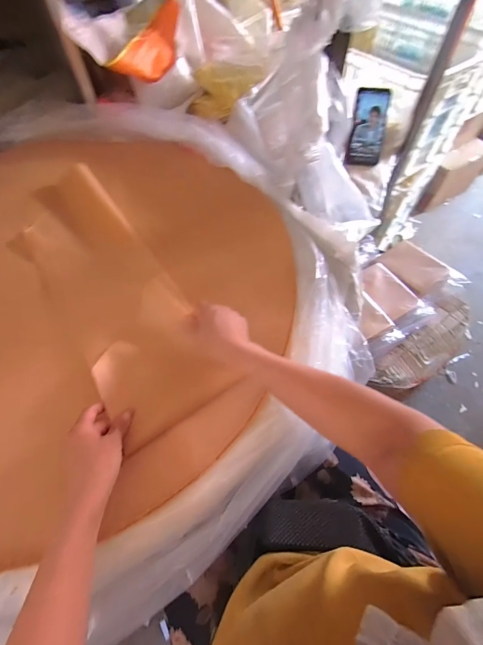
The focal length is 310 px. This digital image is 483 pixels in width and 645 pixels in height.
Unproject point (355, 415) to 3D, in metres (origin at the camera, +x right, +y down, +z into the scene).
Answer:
(0.117, 0.096, 0.317)

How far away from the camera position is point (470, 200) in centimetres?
144.3

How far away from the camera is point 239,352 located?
0.387 meters

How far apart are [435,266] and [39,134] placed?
1174 mm

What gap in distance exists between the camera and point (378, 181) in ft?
2.342

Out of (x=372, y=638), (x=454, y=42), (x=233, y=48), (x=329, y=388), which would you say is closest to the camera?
(x=372, y=638)

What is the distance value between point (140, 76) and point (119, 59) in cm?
6.6

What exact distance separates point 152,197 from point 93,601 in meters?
0.663

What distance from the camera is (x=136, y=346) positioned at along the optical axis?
478 millimetres

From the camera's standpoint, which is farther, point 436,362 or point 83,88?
point 436,362

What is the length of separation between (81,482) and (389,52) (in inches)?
64.21

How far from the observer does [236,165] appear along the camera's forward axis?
64.4 centimetres

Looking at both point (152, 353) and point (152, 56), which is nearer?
point (152, 353)

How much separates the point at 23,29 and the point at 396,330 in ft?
4.355

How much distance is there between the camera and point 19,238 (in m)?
0.587

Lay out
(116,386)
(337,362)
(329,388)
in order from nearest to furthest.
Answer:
(329,388), (116,386), (337,362)

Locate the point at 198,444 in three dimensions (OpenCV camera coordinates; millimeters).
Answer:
(-59, 169, 428)

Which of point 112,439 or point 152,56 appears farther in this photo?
point 152,56

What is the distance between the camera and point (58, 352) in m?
0.486

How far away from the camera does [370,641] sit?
18.4 cm

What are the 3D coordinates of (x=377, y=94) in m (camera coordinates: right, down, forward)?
(0.302, -0.507, 0.689)

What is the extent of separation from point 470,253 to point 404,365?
0.901 m

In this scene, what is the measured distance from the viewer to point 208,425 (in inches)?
17.25
